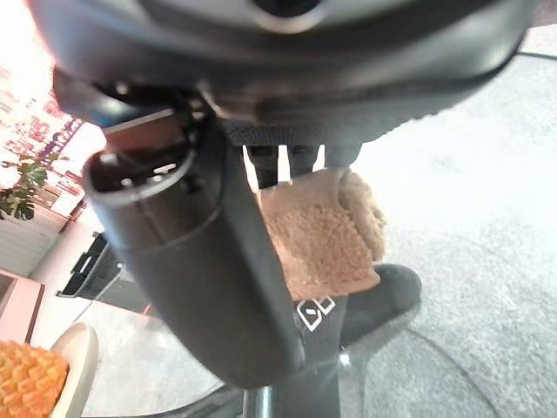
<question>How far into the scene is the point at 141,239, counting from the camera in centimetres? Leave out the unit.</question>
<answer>6.0</answer>
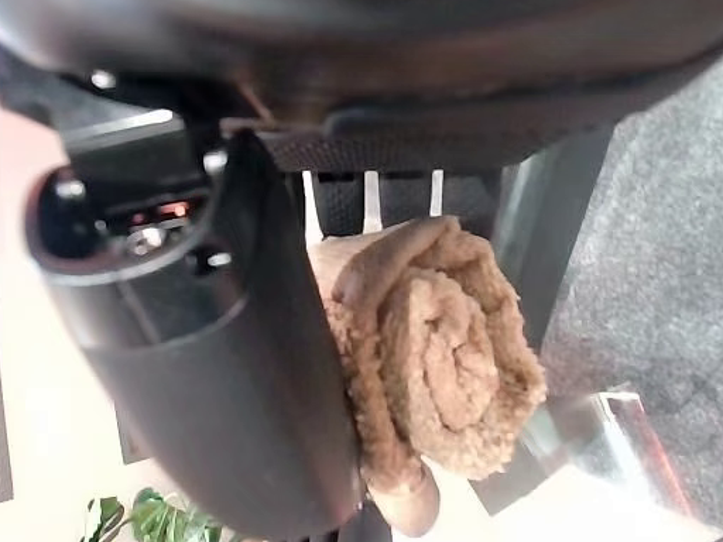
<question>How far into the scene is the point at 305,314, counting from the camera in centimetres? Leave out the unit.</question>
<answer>7.1</answer>
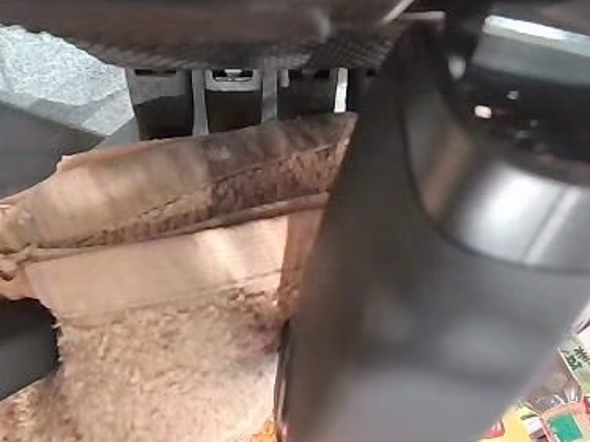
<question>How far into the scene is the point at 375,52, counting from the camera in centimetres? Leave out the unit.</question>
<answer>8.4</answer>
